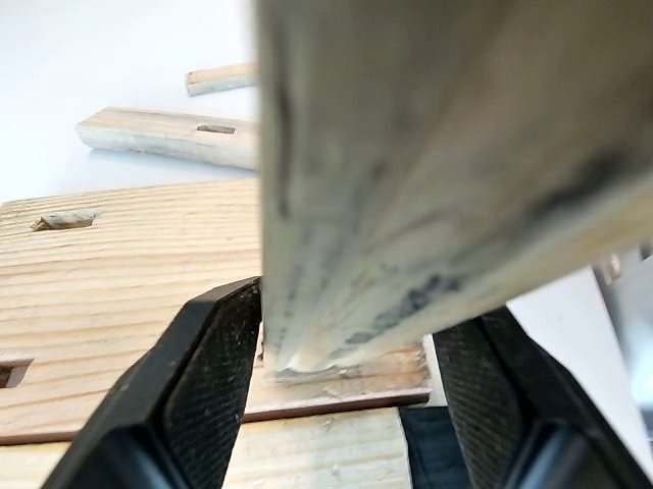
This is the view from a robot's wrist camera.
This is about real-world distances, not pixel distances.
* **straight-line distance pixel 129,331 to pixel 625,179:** 156 mm
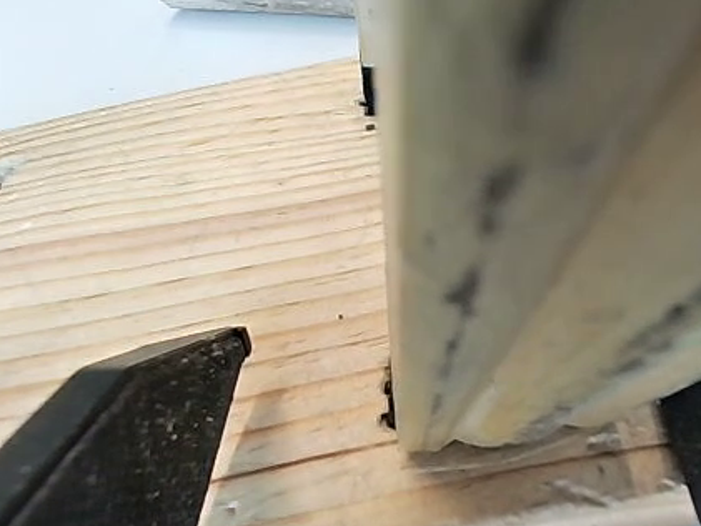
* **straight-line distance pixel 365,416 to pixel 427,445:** 15 mm
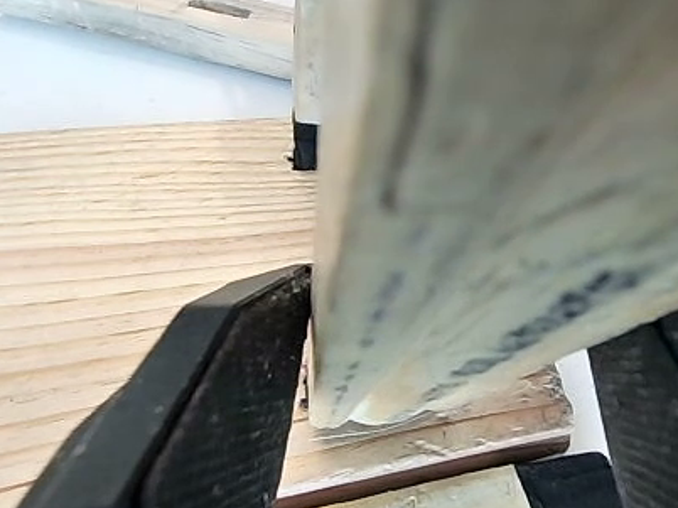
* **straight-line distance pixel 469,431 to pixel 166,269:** 93 mm
